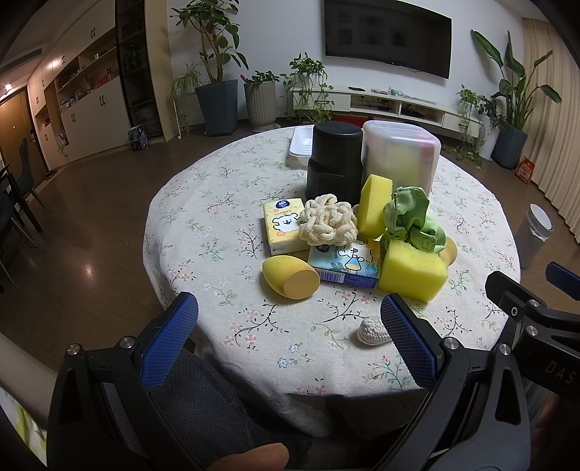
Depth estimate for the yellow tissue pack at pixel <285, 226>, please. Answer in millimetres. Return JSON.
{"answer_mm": 259}

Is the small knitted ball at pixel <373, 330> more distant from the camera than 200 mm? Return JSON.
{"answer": false}

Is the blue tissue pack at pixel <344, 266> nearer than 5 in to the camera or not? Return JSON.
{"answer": false}

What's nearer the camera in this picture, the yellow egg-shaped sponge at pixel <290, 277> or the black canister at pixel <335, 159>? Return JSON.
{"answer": "yellow egg-shaped sponge"}

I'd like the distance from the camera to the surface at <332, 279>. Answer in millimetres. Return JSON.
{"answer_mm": 222}

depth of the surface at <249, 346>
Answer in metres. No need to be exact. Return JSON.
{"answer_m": 0.18}

